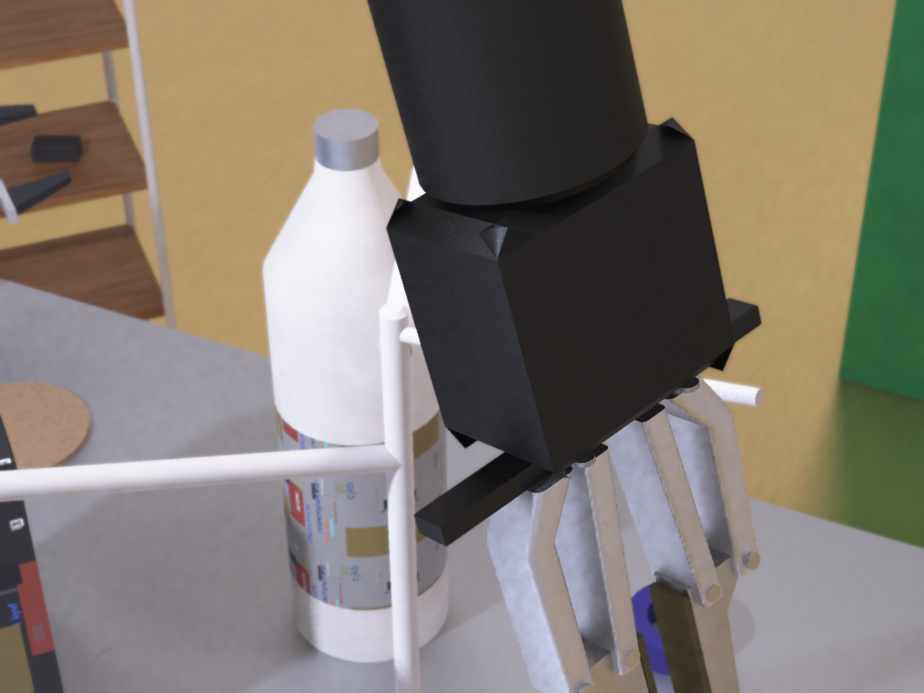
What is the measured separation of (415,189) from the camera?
2.251 ft

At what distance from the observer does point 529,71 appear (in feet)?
1.123

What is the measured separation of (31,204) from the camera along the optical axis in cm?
114.4

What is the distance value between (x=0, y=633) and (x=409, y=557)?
237mm

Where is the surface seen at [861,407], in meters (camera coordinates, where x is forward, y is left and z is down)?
(2.639, -0.599, 0.091)

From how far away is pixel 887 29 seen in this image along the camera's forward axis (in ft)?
11.914

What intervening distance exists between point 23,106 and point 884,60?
2615 millimetres

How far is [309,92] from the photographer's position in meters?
3.432

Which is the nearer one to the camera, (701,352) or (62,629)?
(701,352)

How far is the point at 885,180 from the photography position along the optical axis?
8.093 ft

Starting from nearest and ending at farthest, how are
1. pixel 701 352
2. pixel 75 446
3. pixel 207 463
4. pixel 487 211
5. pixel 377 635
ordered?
1. pixel 487 211
2. pixel 701 352
3. pixel 207 463
4. pixel 377 635
5. pixel 75 446

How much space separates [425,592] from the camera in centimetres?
95.1

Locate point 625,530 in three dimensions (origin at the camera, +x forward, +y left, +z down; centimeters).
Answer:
(104.6, -9.7, 10.9)

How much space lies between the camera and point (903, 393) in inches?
104.49

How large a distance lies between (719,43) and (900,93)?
48.59 inches

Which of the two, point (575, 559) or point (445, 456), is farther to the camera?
point (445, 456)

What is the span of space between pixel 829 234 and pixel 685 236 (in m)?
2.701

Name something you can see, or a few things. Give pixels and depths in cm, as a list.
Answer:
- bottle (344, 401): 85.4 cm
